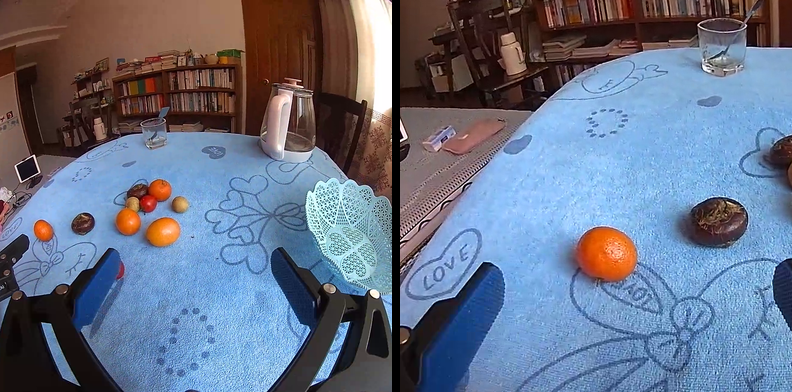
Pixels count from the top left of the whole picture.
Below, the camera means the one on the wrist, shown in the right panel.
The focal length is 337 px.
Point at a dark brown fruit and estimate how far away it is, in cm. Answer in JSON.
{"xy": [719, 221], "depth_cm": 22.5}
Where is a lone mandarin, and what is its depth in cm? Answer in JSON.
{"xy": [606, 253], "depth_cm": 20.3}
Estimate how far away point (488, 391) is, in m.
0.150
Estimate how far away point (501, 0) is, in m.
1.952
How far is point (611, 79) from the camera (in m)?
0.503
